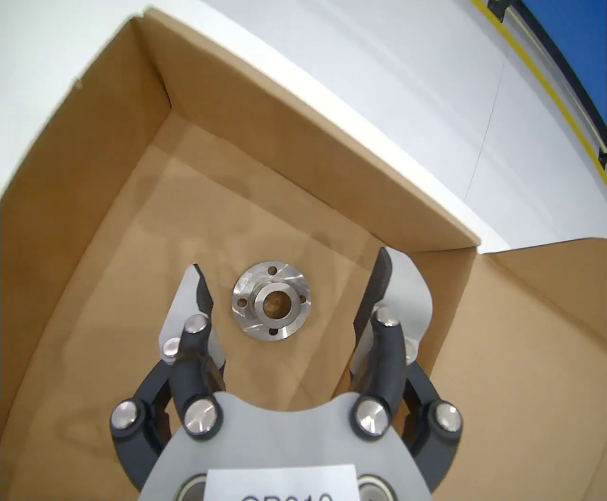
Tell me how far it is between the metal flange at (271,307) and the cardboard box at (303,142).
Close to 4.0 inches.
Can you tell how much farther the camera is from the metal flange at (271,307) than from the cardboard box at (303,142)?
by 1.4 inches
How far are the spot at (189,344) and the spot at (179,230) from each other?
Roughly 3.4 inches in a straight line.
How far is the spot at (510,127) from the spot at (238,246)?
Just about 50.9 inches.
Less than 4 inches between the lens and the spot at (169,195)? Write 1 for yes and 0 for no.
0
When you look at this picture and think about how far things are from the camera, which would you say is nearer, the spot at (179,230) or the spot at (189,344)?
Closer: the spot at (189,344)
